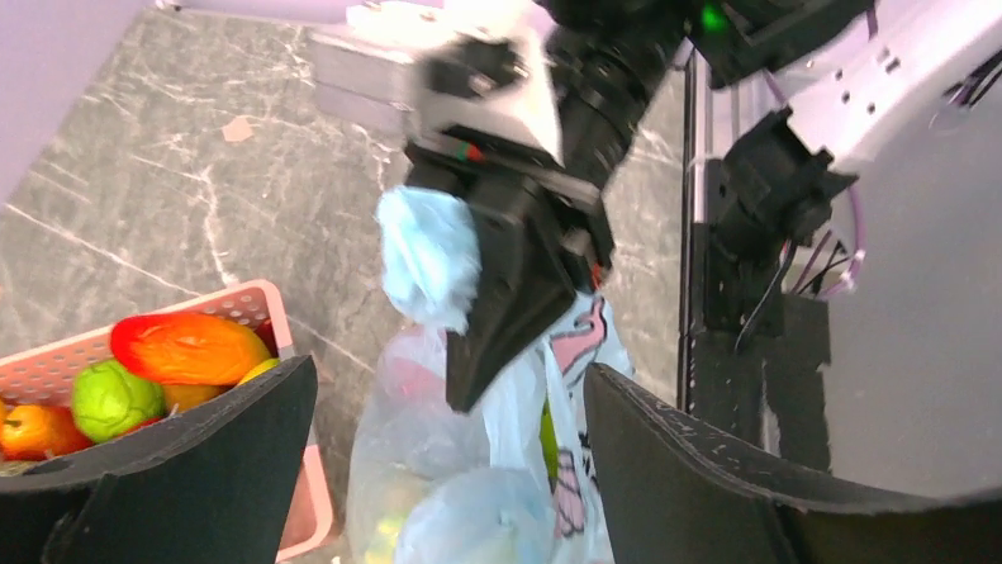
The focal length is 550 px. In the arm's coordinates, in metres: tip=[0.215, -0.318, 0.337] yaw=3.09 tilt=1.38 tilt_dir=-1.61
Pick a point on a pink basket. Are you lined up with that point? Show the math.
Pink basket: at (31, 377)
Going straight down, the gripper lands at: (469, 484)
Gap right in the image ~ -0.351 m
Gap up in the image ~ 0.094 m
Image right, in the arm's axes = (cos(yaw), sin(yaw)) = (cos(3.09), sin(3.09)) = (-0.999, 0.052)
Image up, in the arm's axes = (-sin(yaw), cos(yaw)) = (-0.052, -0.999)
Move = gap right * image right + gap up * image up = -0.351 * (-0.999, 0.052) + 0.094 * (-0.052, -0.999) = (0.346, -0.112) m
New position = tip + move = (0.215, -0.318) + (0.346, -0.112) = (0.561, -0.430) m
Length of the move = sqrt(0.346**2 + (-0.112)**2) = 0.364 m
Lined up (within 0.02 m)? 0.364 >= 0.02, so no
